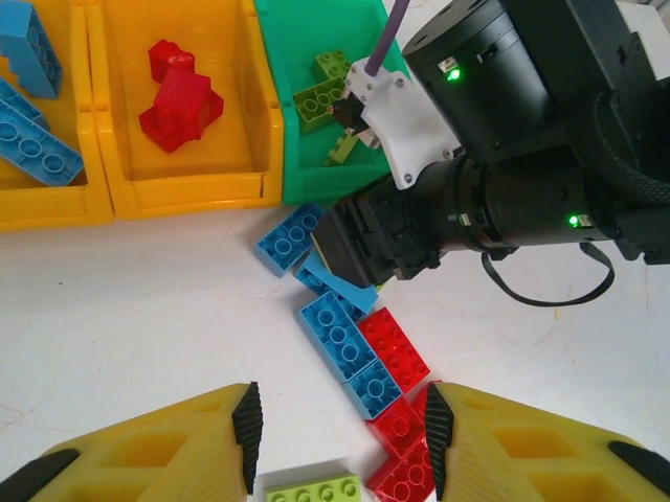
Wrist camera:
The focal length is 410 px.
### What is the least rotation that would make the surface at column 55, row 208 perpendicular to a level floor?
42 deg.

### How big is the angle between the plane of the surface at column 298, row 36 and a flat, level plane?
87 deg.

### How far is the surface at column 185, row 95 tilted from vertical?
89 deg.

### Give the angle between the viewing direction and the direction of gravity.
27 deg.

